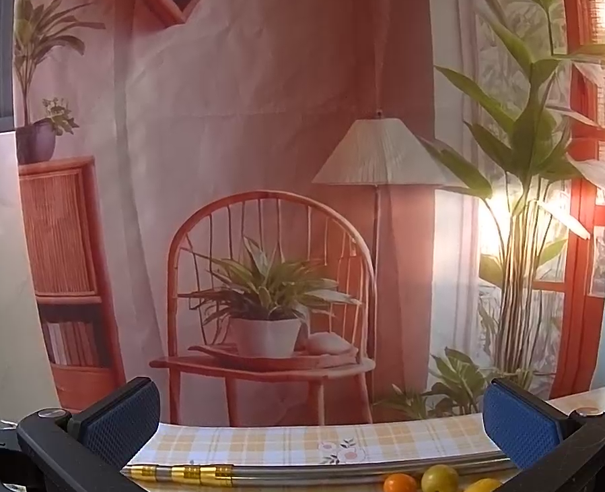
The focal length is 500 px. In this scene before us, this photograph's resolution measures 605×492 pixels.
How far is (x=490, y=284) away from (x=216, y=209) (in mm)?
551

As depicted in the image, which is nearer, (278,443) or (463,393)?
(278,443)

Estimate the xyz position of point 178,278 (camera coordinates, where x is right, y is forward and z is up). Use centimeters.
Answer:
(-24.7, 98.0, -6.4)

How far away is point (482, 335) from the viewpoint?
3.164 ft

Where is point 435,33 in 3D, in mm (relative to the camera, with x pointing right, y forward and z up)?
(239, 840, 389)

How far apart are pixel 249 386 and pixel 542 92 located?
2.733 feet

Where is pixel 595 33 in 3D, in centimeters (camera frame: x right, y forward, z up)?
(57.4, 80.8, 42.6)

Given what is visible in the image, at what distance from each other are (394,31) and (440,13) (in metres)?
0.096

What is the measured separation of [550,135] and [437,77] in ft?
0.807

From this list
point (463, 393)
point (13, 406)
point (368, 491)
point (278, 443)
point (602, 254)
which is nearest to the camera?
point (368, 491)

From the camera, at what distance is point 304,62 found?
0.869 metres

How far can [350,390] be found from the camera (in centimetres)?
101.1

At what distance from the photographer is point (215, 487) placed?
57.4cm

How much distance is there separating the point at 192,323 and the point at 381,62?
62.6cm

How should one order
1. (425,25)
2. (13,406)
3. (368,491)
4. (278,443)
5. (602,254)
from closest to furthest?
(368,491) < (278,443) < (425,25) < (602,254) < (13,406)

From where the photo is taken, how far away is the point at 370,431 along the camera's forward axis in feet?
2.316

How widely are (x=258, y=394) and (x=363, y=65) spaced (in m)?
0.687

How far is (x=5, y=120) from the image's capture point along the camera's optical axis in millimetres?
1160

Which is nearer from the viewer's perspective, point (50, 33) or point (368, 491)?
point (368, 491)

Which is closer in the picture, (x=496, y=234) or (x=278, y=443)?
(x=278, y=443)

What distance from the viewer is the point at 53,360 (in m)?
1.041

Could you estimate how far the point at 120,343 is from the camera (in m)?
1.018

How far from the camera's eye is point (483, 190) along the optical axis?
89.9 centimetres
